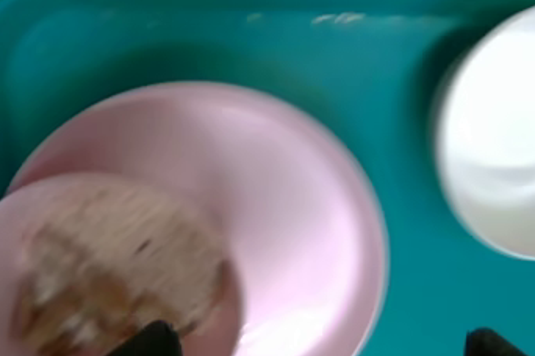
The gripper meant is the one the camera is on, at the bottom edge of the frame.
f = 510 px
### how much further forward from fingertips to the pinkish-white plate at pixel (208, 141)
15.8 centimetres.

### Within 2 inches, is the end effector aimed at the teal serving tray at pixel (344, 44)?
Yep.

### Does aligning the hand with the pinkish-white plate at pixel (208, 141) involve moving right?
Nope.

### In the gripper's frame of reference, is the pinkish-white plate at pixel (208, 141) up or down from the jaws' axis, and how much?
Down: 2.5 centimetres.

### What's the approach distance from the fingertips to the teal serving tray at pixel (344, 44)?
18.5 centimetres.

